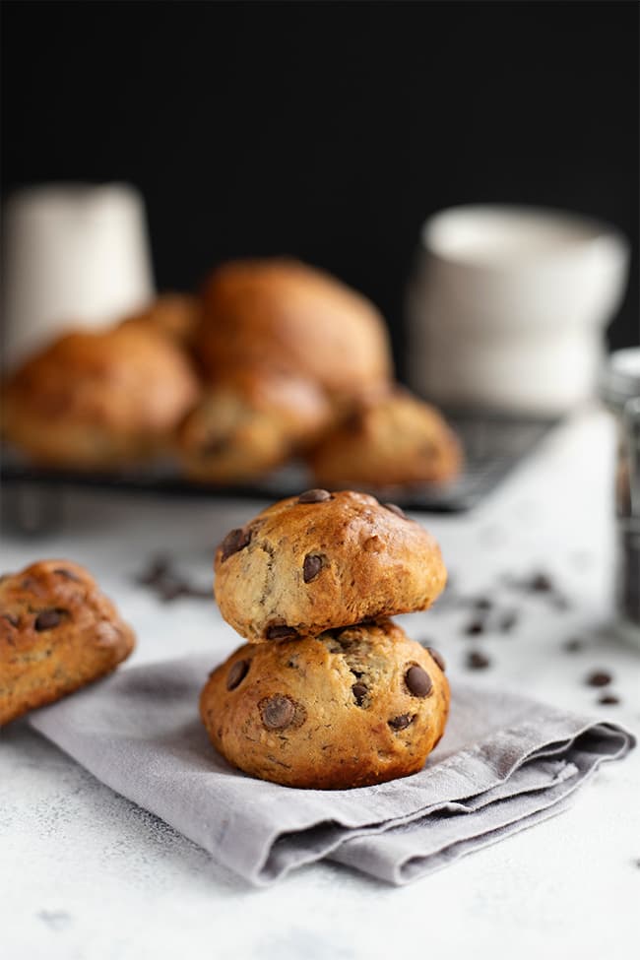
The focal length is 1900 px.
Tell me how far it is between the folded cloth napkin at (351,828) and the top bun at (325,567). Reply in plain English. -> Straight-line distance, the folded cloth napkin at (351,828) to the top bun at (325,567): 0.069 m.
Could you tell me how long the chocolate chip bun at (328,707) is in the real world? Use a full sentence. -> Lengthwise, the chocolate chip bun at (328,707) comes in at around 0.067 m.
